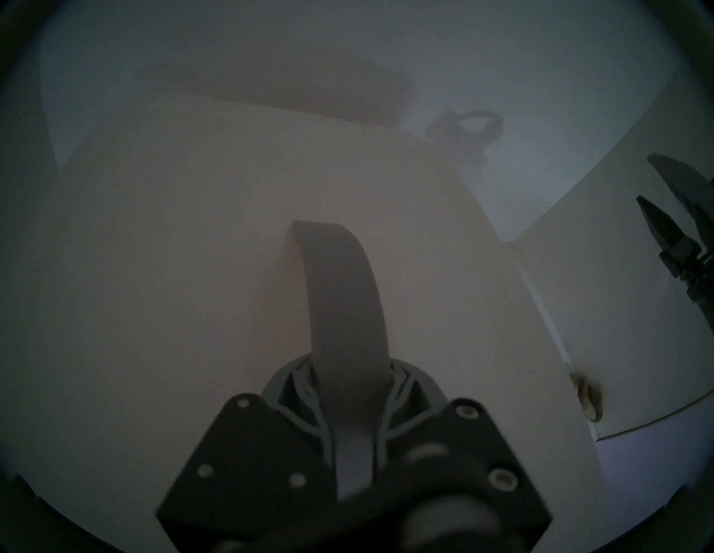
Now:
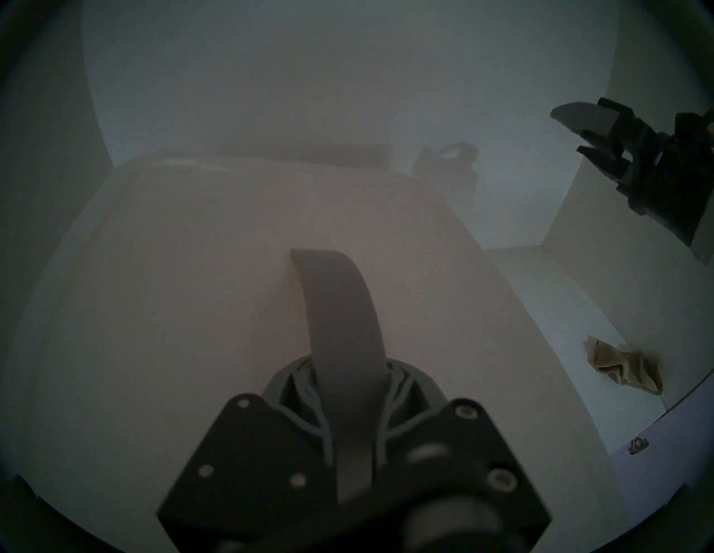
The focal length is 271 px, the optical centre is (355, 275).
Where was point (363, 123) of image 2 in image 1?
[395, 42]
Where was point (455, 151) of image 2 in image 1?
[482, 119]
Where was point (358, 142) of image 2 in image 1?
[379, 64]
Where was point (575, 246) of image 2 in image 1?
[547, 255]
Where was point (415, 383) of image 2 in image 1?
on the gripper
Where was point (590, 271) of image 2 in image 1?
[555, 284]
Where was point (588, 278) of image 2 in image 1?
[551, 291]
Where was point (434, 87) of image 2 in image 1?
[494, 36]
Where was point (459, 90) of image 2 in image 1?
[517, 52]
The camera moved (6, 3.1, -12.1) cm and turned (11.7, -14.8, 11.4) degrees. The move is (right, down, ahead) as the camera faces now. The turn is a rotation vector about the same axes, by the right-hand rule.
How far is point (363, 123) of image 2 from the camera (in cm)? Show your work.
Same point in image 1: (395, 42)
Lens distortion: too large to triangulate
Depth by eye ≈ 43.8 cm
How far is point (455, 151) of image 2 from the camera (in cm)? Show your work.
Same point in image 1: (482, 119)
Lens distortion: too large to triangulate
Depth by eye ≈ 49.9 cm
